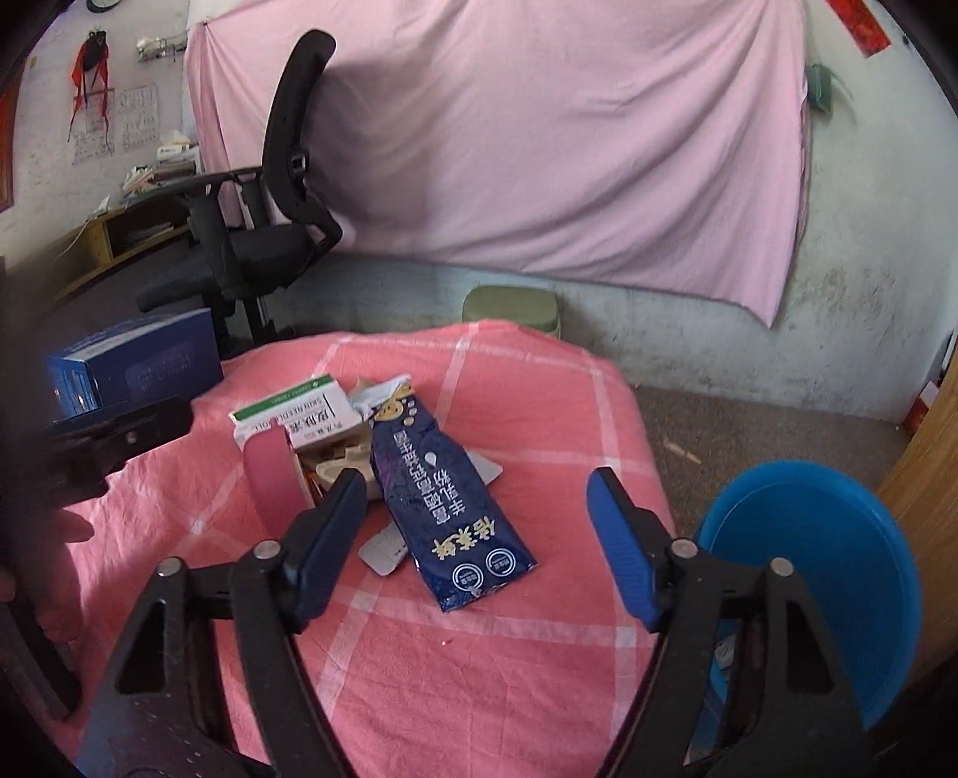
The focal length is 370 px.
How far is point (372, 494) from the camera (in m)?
0.17
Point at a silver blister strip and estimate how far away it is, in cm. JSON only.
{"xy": [384, 548], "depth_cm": 14.9}
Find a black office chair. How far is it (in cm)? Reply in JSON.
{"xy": [264, 240], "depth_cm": 74.8}
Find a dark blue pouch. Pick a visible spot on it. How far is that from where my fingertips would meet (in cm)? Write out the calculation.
Where the fingertips would meet: at (475, 482), depth ≈ 12.9 cm
Dark blue pouch: at (449, 503), depth ≈ 14.9 cm
Forward = object depth - fingertip depth = 14.9 - 12.9 = 2.0 cm
Right of the fingertips ≈ -1.1 cm
Down from the fingertips ≈ 1.5 cm
Total distance = √(forward² + right² + down²) = √(2.0² + (-1.1)² + 1.5²) = 2.7 cm
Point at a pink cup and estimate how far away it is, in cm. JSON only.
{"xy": [273, 473], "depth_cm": 12.9}
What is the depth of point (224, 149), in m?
0.85
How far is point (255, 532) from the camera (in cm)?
15.1
